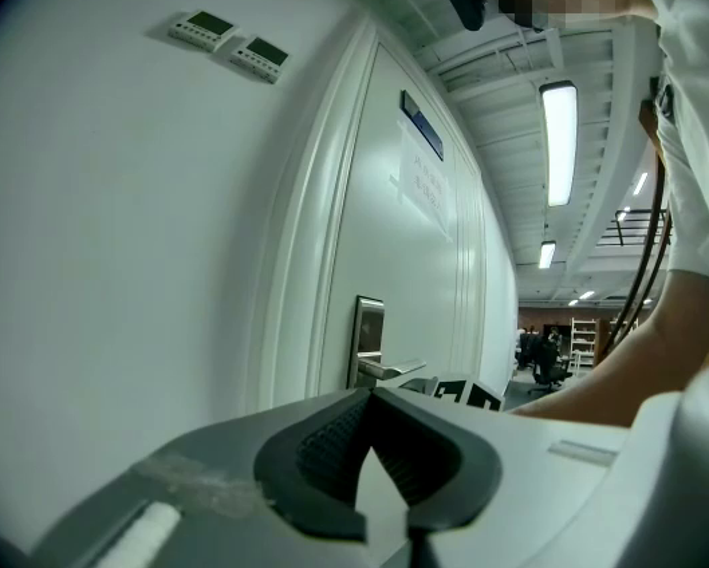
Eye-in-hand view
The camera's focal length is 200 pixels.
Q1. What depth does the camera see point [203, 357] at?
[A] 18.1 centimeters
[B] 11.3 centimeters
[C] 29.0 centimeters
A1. A

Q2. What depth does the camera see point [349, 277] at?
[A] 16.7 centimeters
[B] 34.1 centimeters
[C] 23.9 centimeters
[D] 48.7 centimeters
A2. B

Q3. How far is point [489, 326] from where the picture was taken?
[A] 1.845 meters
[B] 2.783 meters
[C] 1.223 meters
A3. C

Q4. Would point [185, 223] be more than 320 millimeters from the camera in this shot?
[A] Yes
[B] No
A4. B

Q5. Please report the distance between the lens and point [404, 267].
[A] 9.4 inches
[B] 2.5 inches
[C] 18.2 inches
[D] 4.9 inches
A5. C

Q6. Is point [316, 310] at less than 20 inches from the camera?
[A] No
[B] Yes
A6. B

